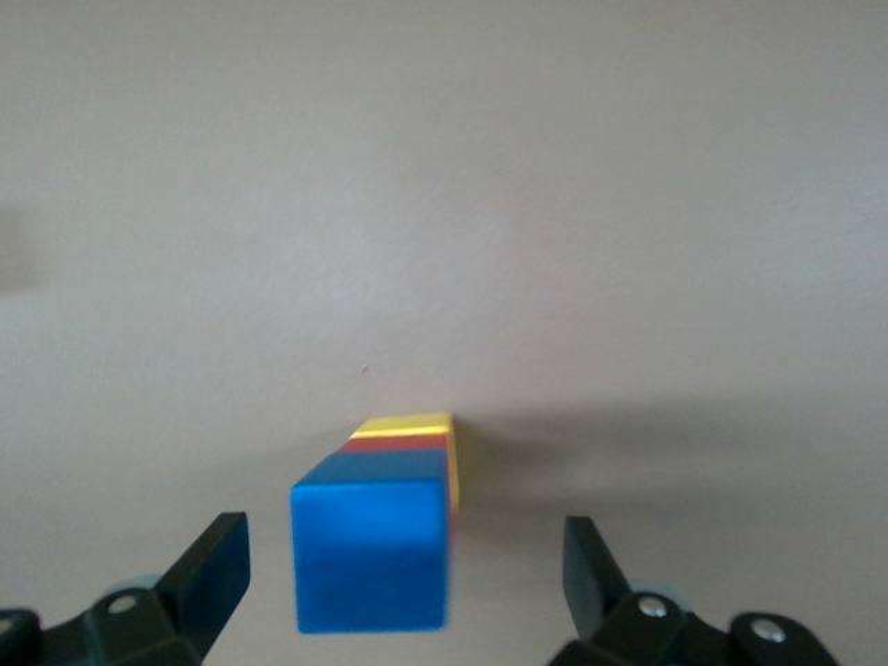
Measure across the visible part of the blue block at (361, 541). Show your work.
Real size: about 4.8 cm
Endpoints: (293, 543), (447, 539)
Size in the image = sqrt((447 - 293)^2 + (543 - 539)^2) = 154 px
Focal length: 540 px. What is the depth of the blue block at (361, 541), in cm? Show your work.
Depth = focal length * real size / size in the image = 540 * 4.8 / 154 = 16.8 cm
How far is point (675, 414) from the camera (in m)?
0.313
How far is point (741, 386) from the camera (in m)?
0.312
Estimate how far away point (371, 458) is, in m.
0.211
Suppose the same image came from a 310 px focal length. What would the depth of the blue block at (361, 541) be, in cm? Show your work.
Depth = focal length * real size / size in the image = 310 * 4.8 / 154 = 9.7 cm
